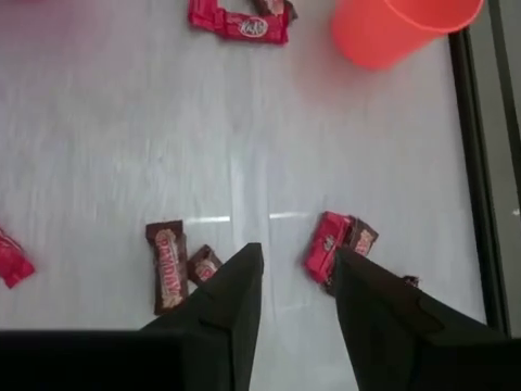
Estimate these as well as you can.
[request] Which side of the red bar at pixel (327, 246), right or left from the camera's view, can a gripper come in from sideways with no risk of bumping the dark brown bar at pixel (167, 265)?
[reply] right
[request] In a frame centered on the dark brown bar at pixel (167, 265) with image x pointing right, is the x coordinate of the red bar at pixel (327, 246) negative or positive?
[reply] positive
